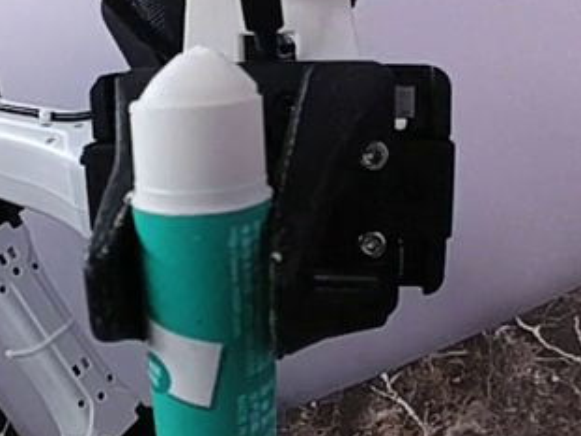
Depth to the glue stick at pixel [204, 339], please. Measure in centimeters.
From the lens, the glue stick at pixel [204, 339] is about 9.8 centimetres away.
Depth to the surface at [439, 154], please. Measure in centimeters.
From the lens, the surface at [439, 154] is about 16.4 centimetres away.
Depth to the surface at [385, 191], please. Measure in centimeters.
From the lens, the surface at [385, 191] is about 16.0 centimetres away.
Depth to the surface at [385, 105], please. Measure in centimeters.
From the lens, the surface at [385, 105] is about 14.5 centimetres away.
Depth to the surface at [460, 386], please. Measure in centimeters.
From the lens, the surface at [460, 386] is about 61.2 centimetres away.
